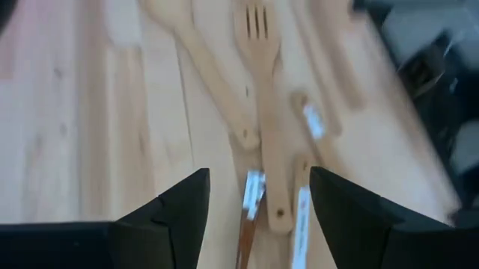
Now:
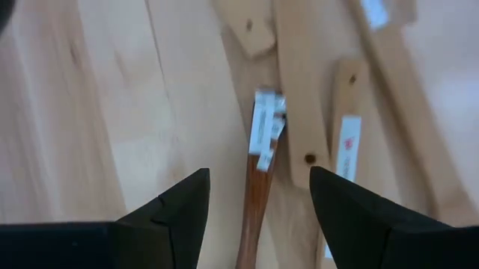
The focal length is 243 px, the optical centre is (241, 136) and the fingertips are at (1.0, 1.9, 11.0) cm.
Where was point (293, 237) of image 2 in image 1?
out of view
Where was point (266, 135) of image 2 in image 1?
[253, 197]
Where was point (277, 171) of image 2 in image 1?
[259, 222]
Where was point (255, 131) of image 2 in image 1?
[246, 194]
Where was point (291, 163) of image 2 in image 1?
[268, 215]
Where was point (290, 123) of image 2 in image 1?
[267, 190]
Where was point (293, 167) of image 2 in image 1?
[270, 218]
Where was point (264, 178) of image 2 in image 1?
[251, 225]
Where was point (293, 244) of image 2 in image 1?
out of view
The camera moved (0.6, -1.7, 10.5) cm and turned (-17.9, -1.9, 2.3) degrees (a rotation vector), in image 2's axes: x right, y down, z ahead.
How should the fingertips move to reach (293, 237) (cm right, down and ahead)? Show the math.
Match in image 1: out of view, so can't triangulate
Depth by eye ≈ 15.9 cm
Right of the camera = (x - centre x) * depth / focal length = (293 - 241) * 15.9 / 243 = 3.4 cm
Down from the camera = (y - centre y) * depth / focal length = (237 - 136) * 15.9 / 243 = 6.6 cm
Offset = (right, down, depth) - fingertips = (3.4, 6.6, 15.9) - (1.0, 1.9, 11.0) = (2.4, 4.7, 4.9) cm
Would closing now pinch that exact spot? no
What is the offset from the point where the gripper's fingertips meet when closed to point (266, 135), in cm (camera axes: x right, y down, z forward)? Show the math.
Match in image 1: (253, 197)
Lens distortion: small
Corrected for the turn = (253, 197) rotated by (17.9, 1.9, -2.3) degrees = (262, 119)
Disparity in y = 119 - 135 = -16 px
Pixels from centre = 119 - 136 = -17 px
Depth = (focal length * move down - pixels from centre * move ahead) / disparity = (243 * (-1.7) - (-17) * 10.5) / (-16) = (-413.1 - (-178.5)) / (-16) = -234.6 / (-16) = 14.7 cm
Right of the camera = (x - centre x) * depth / focal length = (266 - 241) * 14.7 / 243 = 1.5 cm
Down from the camera = (y - centre y) * depth / focal length = (135 - 136) * 14.7 / 243 = -0.1 cm
Offset = (right, down, depth) - fingertips = (1.5, -0.1, 14.7) - (1.0, 1.9, 11.0) = (0.5, -2.0, 3.7) cm
Would closing now pinch that exact spot? no
